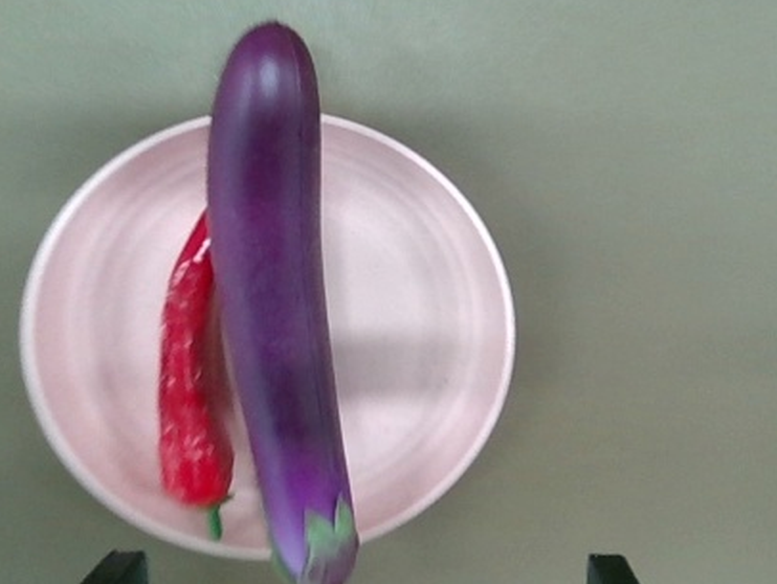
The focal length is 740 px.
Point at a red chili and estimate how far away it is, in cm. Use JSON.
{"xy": [196, 452], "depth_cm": 31.9}
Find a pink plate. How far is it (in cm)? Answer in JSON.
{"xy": [418, 282], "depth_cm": 33.4}
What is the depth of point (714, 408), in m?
0.391
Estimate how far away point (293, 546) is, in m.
0.279
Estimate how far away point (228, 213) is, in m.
0.225
